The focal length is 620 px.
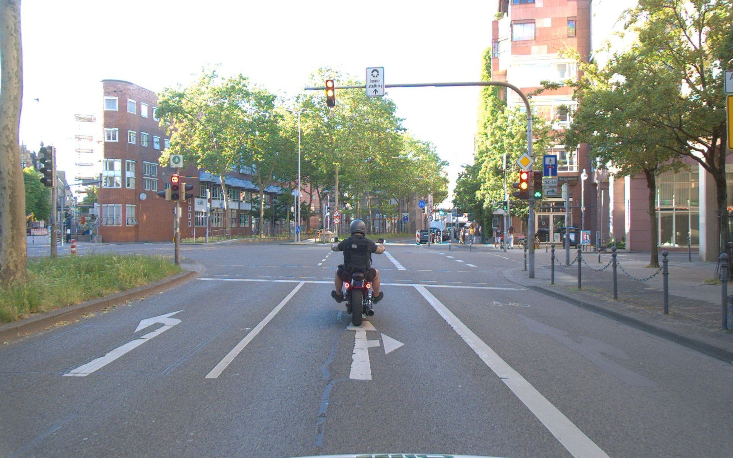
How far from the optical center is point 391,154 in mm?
78394

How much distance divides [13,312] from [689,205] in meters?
43.1

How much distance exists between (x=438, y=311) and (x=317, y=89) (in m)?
11.1

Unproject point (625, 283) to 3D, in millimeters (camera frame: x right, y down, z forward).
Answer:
(6275, 1377, 15291)

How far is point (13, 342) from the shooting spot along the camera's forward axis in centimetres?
807

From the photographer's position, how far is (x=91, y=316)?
10.2 m

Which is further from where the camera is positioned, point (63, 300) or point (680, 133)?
point (680, 133)

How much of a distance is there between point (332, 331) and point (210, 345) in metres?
1.79

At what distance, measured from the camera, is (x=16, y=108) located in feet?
36.6

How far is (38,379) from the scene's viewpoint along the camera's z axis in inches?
242

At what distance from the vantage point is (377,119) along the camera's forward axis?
59.4 m

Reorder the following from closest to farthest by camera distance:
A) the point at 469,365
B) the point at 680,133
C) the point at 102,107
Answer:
the point at 469,365 < the point at 680,133 < the point at 102,107

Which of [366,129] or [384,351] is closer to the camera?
[384,351]

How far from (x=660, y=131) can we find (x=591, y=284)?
446cm

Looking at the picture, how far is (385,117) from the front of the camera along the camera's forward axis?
205 feet

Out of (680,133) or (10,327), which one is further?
(680,133)

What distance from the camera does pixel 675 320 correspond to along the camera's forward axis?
9.56 metres

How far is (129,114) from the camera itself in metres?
71.2

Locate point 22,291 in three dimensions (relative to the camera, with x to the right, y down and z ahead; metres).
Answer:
(-5.29, 0.96, 9.31)

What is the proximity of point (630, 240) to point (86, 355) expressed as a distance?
37.3m

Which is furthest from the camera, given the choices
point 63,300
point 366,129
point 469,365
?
point 366,129

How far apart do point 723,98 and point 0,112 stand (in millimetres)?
12686

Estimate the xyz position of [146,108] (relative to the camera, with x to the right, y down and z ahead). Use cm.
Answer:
(-2739, -1348, 7470)
